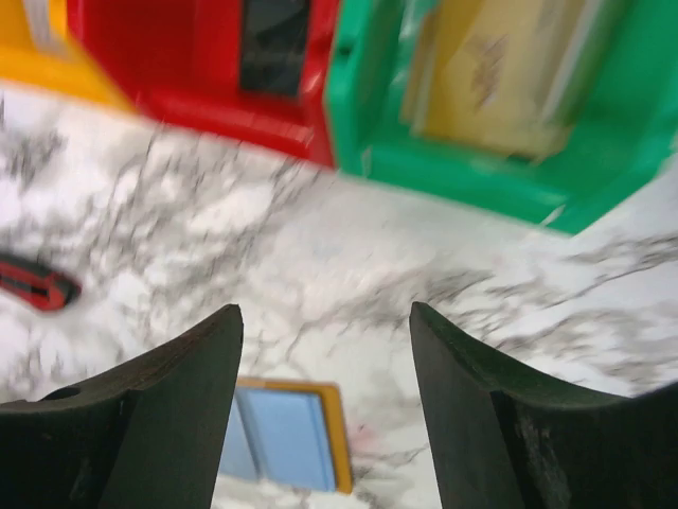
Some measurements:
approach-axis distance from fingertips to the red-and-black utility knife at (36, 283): 119 mm
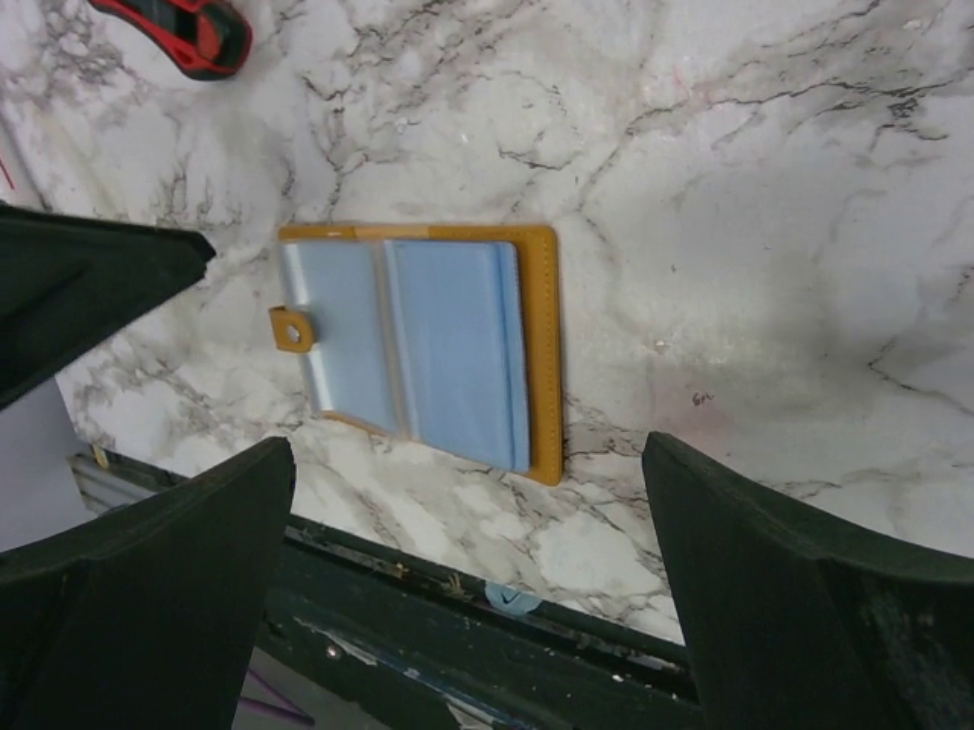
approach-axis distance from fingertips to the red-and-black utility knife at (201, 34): 212 mm
